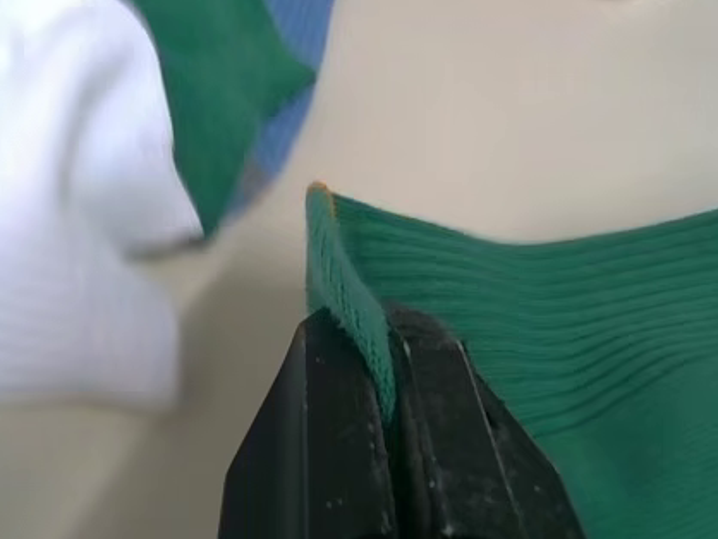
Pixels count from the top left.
<question>Give me the depth of pixel (21,54). Report lengths in centimetres. A rough figure will do.</question>
<answer>About 11 cm.</answer>
<question>What distance separates pixel (411,318) from the camera in centimetres? A rough figure will do.</question>
<answer>About 8 cm.</answer>
<question>In terms of distance from the camera, does pixel (576,26) exceed pixel (263,194)?</question>
<answer>Yes.</answer>
